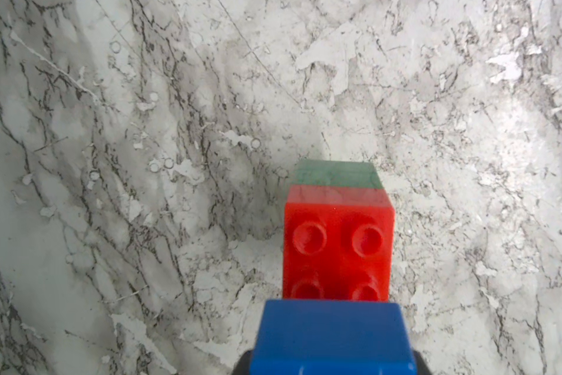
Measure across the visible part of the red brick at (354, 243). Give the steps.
Real size ≈ 2.9 cm
Edges: (284, 241), (392, 245)
Size in the image = √((392 − 284)² + (245 − 241)²) = 108 px
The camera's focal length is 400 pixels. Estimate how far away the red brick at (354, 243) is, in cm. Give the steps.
Depth = focal length × real size ÷ size in the image = 400 × 2.9 ÷ 108 = 10.7 cm
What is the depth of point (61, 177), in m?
0.200
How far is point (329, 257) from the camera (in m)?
0.108
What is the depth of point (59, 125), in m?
0.195
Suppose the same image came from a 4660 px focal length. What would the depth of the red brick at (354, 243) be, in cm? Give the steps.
Depth = focal length × real size ÷ size in the image = 4660 × 2.9 ÷ 108 = 125.1 cm
